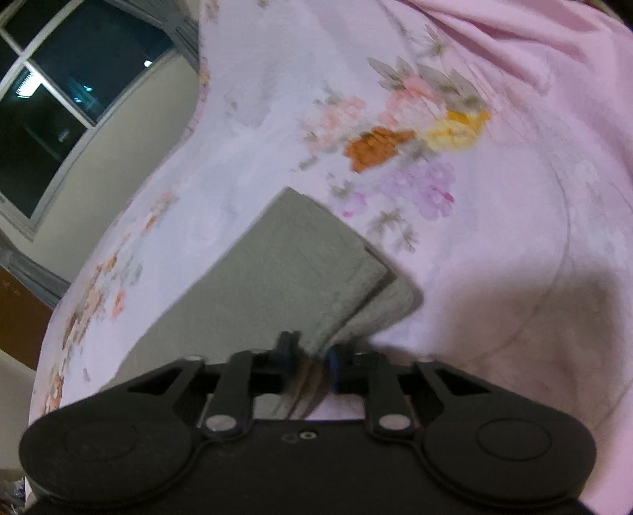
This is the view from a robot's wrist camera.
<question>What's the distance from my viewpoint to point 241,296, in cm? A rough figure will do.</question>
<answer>About 19 cm.</answer>
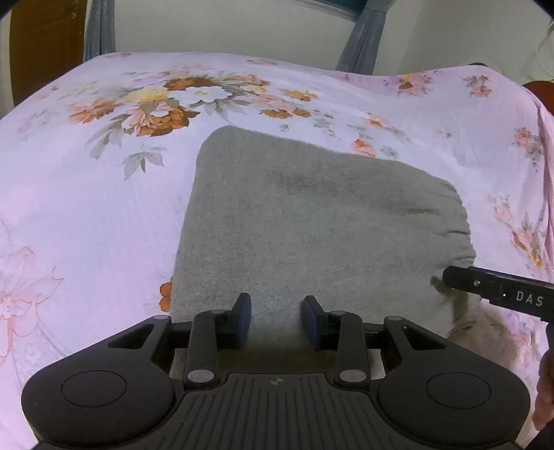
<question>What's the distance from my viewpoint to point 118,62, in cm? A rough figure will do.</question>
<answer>About 64 cm.</answer>
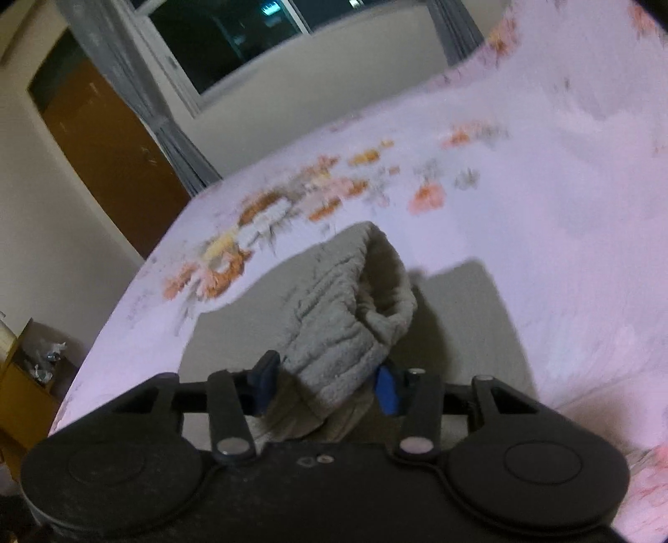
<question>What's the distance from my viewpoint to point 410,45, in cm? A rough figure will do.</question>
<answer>About 140 cm.</answer>
